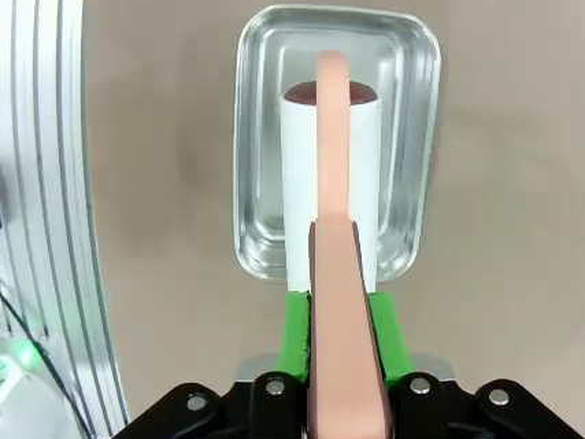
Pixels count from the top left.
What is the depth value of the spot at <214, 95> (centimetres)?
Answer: 35.1 centimetres
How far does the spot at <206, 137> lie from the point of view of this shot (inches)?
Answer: 14.2 inches
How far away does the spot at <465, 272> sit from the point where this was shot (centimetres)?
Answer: 40.7 centimetres
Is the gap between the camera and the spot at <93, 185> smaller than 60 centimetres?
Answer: yes
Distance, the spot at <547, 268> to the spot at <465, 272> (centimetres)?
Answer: 8.3 centimetres
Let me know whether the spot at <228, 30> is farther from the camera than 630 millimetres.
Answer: no
